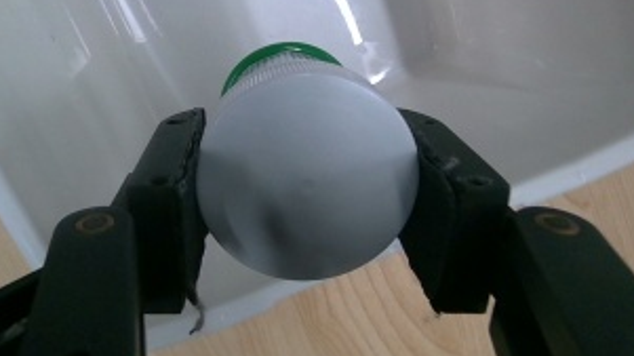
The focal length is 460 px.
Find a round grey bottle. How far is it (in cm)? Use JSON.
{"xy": [306, 175], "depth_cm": 8.3}
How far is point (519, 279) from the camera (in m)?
0.07
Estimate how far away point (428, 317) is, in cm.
27.5
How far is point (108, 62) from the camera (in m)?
0.23
